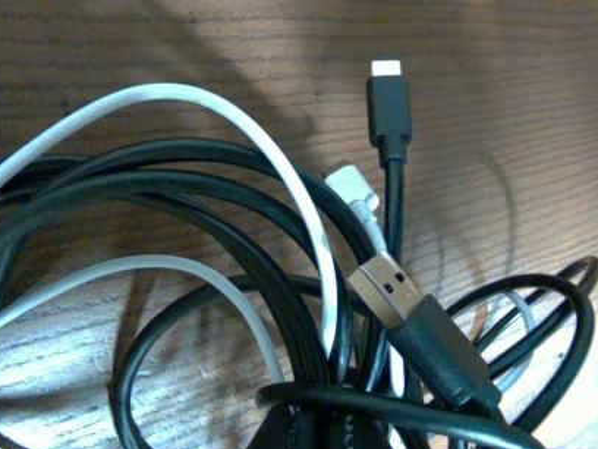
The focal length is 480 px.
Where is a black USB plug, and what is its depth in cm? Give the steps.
Position in the image: (443, 358)
Edge pixels: (367, 263), (482, 407)
Span in the image = √((482 − 367)² + (407 − 263)²) = 184 px
Real span ≈ 3.6 cm
Depth = focal length × real span / span in the image = 480 × 3.6 / 184 = 9.4 cm
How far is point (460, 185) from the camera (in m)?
0.190
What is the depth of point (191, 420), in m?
0.140
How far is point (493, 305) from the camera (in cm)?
21.2
